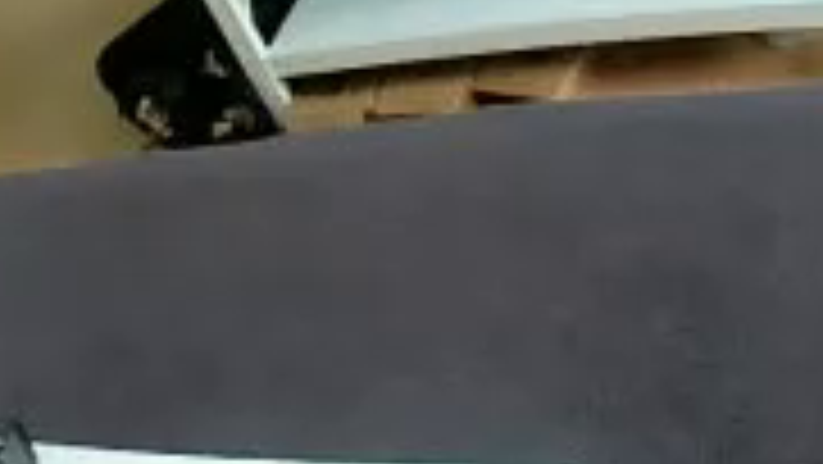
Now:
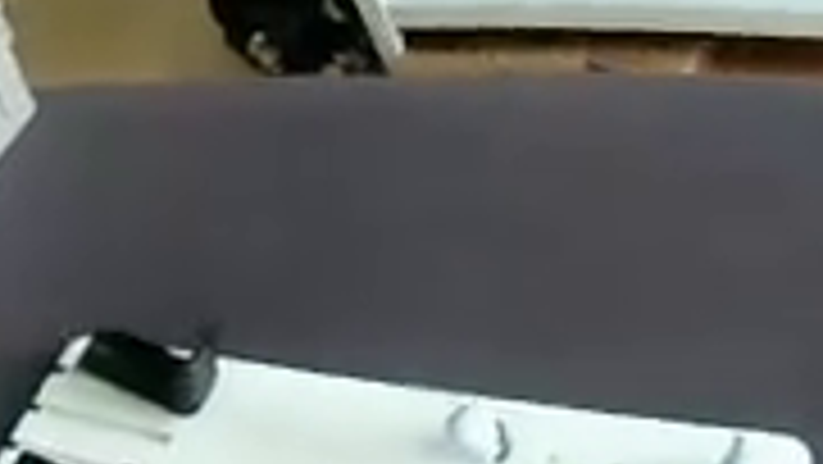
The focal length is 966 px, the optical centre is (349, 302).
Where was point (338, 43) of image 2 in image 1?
[226, 99]
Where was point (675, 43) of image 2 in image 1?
[555, 58]
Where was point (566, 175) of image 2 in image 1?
[354, 228]
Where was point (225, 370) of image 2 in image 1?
[43, 456]
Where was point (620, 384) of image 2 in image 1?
[400, 433]
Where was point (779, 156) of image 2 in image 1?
[562, 182]
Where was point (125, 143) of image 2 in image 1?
out of view
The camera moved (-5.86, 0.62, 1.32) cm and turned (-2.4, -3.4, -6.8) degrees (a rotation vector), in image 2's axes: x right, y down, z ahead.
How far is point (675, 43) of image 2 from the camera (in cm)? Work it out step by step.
In image 1: (555, 58)
Lens distortion: too large to triangulate
Estimated depth ~ 151.8 cm
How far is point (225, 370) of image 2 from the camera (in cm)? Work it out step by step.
In image 1: (43, 456)
Lens distortion: too large to triangulate
Estimated depth ~ 36.8 cm
